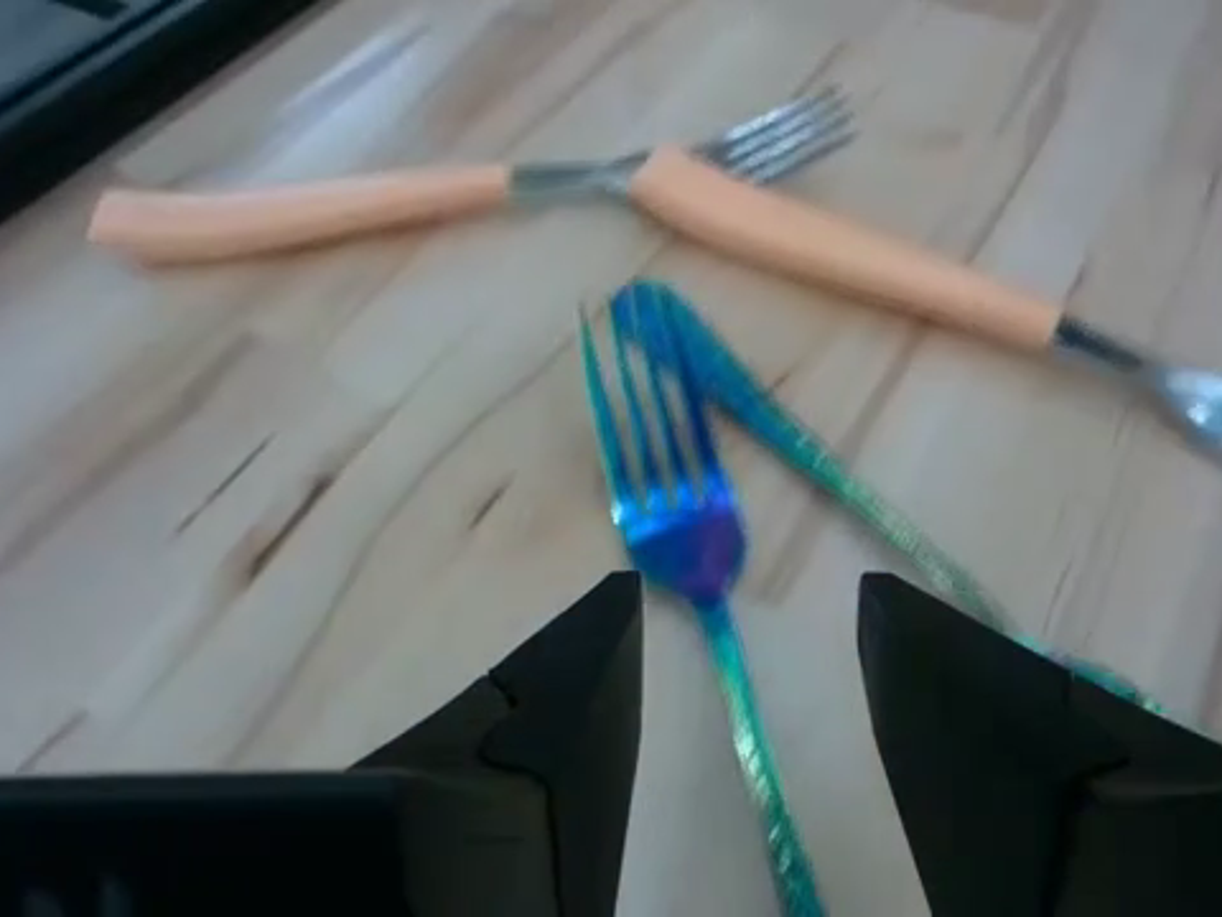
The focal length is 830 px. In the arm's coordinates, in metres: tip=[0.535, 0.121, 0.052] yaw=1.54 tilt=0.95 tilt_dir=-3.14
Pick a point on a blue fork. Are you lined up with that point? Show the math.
Blue fork: pixel (673, 513)
Spot straight below the gripper: (742, 724)
Gap right in the image ≈ -0.013 m
Gap up in the image ≈ 0.043 m
Image right, in the arm's axes = (cos(yaw), sin(yaw)) = (cos(1.54), sin(1.54)) = (0.031, 1.000)
Image up, in the arm's axes = (-sin(yaw), cos(yaw)) = (-1.000, 0.031)
Move = gap right * image right + gap up * image up = -0.013 * (0.031, 1.000) + 0.043 * (-1.000, 0.031) = (-0.043, -0.012) m
New position = tip + move = (0.535, 0.121) + (-0.043, -0.012) = (0.492, 0.109) m
Distance to move = sqrt((-0.043)^2 + (-0.012)^2) = 0.045 m
Lined up (within 0.02 m)? 0.045 >= 0.02, so no
